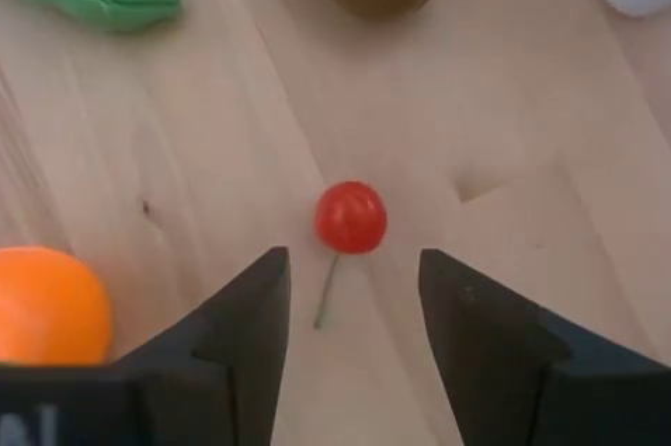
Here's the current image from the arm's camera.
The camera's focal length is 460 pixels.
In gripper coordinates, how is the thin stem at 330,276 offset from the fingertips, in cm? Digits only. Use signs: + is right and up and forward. [-0.7, -3.7, 5.7]
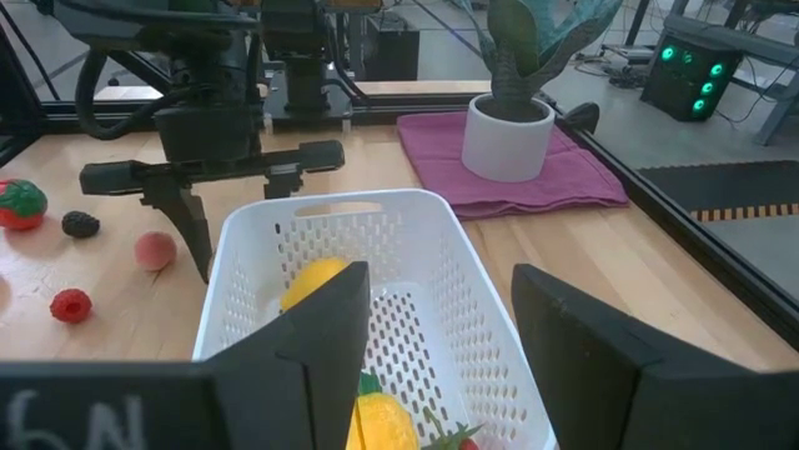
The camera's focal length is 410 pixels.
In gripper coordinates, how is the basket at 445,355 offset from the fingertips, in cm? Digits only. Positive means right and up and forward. [2.2, -13.1, 13.7]
